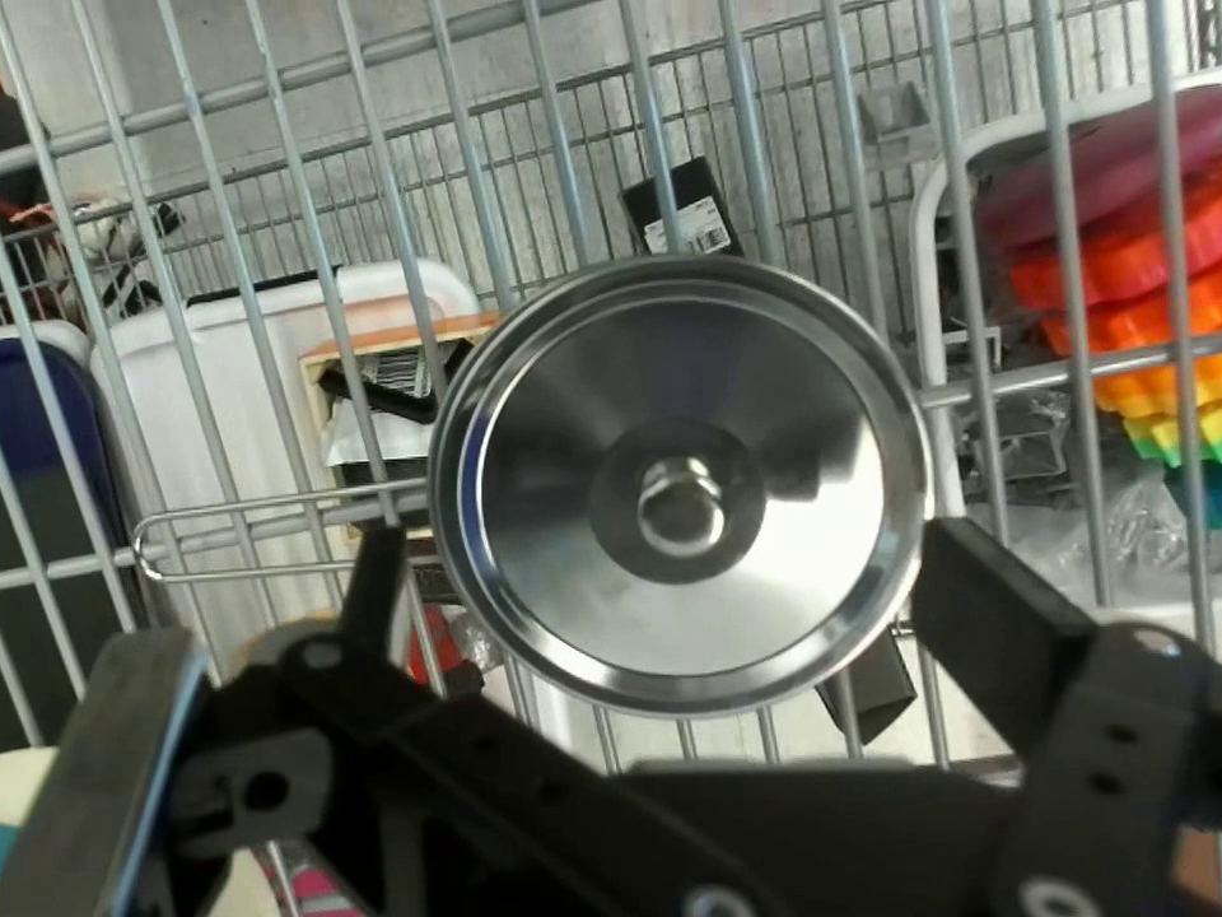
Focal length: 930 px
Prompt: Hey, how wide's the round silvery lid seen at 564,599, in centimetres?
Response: 11.0 centimetres

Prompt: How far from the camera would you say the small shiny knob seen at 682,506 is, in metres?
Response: Estimated at 0.208 metres.

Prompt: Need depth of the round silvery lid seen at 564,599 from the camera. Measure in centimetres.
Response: 21.8 centimetres.

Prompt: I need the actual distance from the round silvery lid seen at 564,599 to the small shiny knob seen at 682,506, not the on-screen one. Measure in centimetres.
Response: That's roughly 3.6 centimetres.

